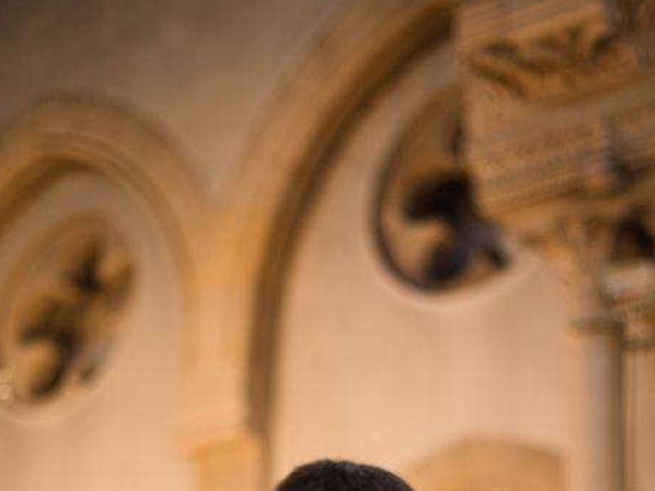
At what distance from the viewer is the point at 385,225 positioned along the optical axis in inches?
436

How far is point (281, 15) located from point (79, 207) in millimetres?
2236

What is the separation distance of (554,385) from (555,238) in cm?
145

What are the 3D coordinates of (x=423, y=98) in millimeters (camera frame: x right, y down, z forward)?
(556, -856, 11126)

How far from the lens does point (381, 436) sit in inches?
417

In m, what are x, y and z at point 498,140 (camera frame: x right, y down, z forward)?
(0.78, -0.48, 8.68)

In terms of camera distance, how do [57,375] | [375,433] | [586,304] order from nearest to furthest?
1. [586,304]
2. [375,433]
3. [57,375]

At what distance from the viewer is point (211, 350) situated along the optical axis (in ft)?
37.7

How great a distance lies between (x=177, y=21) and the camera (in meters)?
12.5

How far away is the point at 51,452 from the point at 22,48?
9.67ft

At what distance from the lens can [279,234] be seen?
1149 cm

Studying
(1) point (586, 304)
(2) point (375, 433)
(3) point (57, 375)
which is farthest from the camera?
(3) point (57, 375)

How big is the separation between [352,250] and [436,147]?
0.79 m

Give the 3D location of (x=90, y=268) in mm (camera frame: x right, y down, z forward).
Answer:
(-1623, 154, 13162)

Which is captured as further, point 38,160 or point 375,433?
point 38,160

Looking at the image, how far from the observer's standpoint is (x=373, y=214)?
11.1 meters

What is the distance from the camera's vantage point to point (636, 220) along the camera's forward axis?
27.9 feet

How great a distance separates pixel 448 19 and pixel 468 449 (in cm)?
257

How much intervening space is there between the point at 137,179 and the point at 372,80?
187cm

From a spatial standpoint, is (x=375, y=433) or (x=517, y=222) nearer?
(x=517, y=222)

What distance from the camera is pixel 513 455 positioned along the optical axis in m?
9.92

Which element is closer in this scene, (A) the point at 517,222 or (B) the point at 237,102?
(A) the point at 517,222

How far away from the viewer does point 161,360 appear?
12025mm
